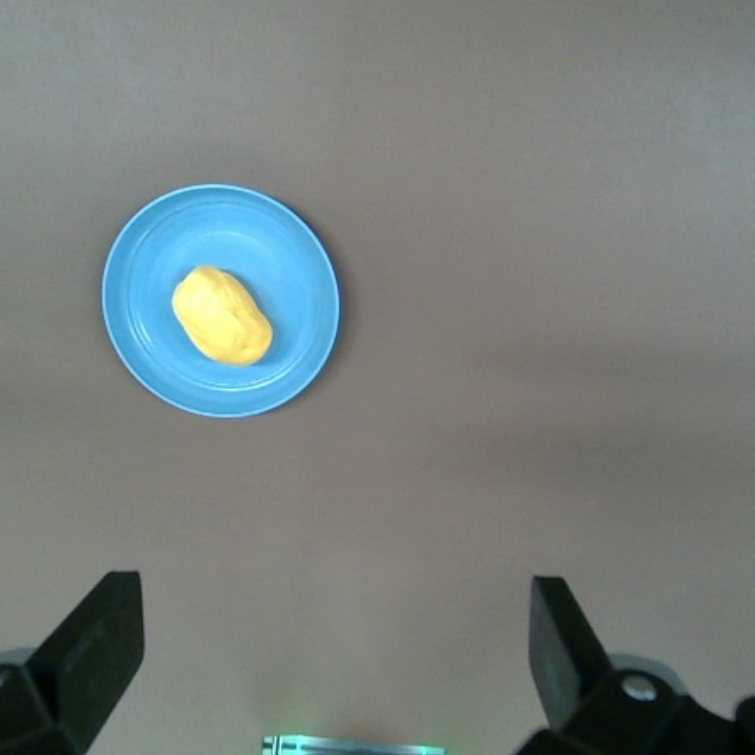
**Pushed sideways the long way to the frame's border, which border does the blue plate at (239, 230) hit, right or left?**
right

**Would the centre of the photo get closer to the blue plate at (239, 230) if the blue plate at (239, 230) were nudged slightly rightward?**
yes

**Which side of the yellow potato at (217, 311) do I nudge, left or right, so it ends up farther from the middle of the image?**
right

